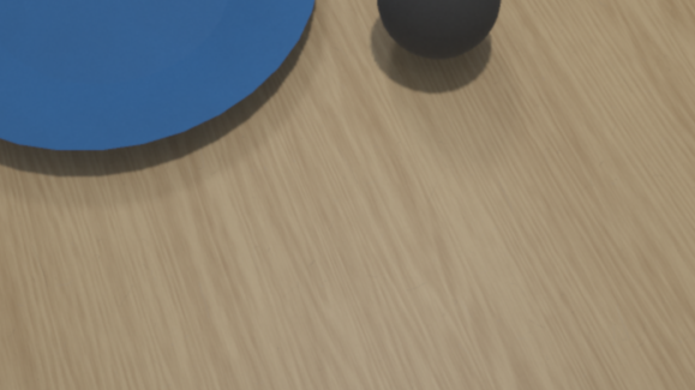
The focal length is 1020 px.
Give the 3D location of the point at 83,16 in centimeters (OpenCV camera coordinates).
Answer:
(-14.8, -10.0, 57.4)

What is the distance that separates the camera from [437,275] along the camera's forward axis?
50.7 cm

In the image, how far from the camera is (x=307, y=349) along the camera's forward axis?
19.19 inches

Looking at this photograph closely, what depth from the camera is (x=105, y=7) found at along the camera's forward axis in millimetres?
577

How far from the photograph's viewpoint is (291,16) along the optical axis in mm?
560

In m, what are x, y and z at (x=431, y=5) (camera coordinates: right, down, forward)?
(0.043, -0.096, 0.517)

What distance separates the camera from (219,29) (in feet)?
1.869

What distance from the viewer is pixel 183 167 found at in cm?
53.3

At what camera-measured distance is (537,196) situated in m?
0.529

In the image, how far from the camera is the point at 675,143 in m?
0.546

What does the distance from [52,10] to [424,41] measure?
212mm

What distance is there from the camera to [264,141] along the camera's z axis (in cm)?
54.2

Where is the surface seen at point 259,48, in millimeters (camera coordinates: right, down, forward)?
(-47, -79, 552)
